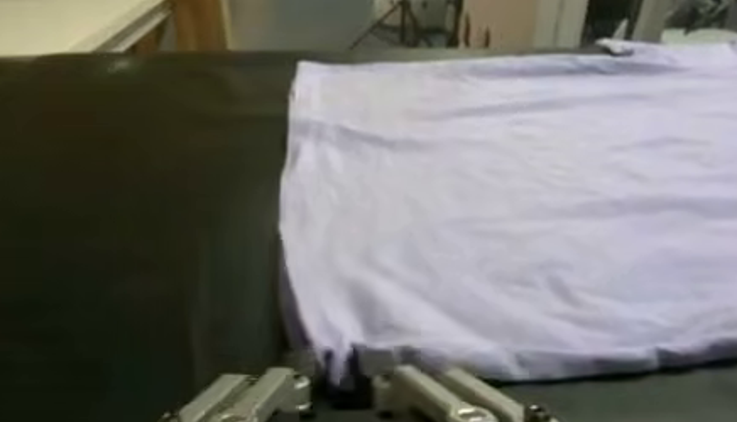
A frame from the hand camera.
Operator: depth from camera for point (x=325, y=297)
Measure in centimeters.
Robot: around 27.4 centimeters
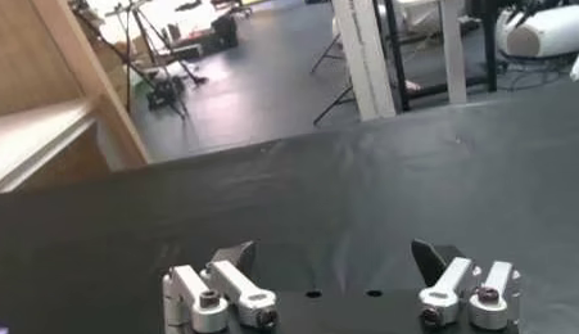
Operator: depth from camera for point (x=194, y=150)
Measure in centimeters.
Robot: around 287.7 centimeters
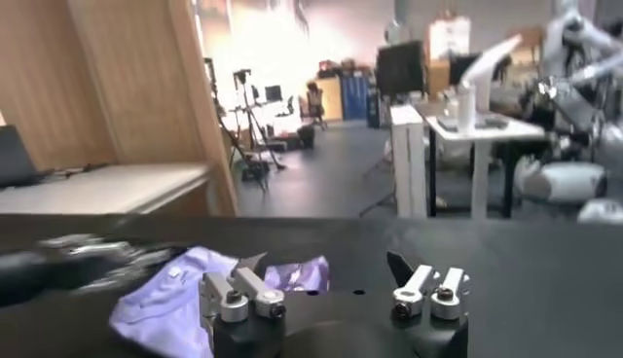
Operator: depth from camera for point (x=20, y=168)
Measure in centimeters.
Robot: around 140.2 centimeters
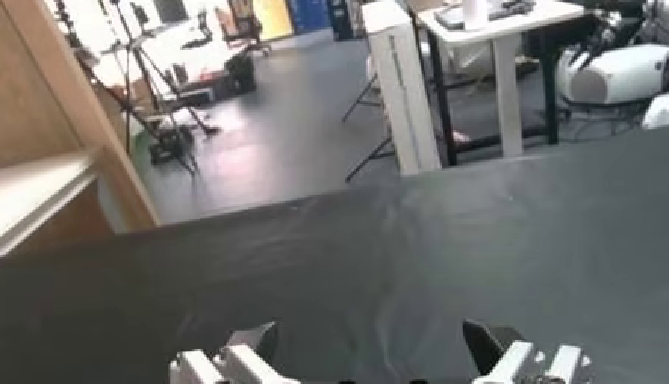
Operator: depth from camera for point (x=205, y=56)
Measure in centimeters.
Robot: around 576.0 centimeters
